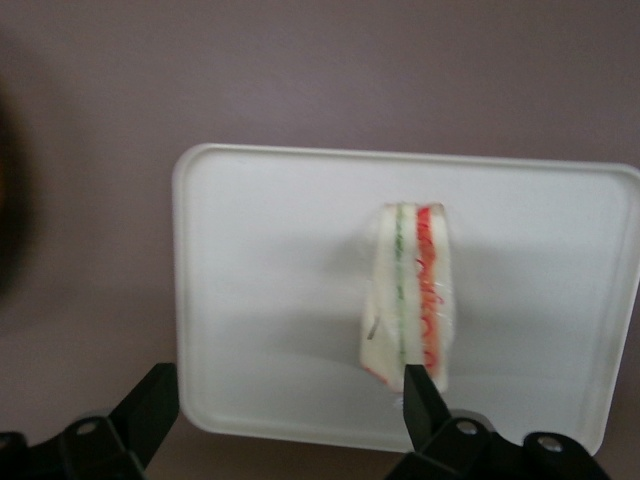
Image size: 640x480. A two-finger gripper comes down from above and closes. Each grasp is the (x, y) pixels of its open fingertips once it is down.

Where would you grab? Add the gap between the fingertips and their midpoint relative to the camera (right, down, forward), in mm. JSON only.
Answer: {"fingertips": [[351, 290], [460, 297]], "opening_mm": 82, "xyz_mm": [63, 37, 294]}

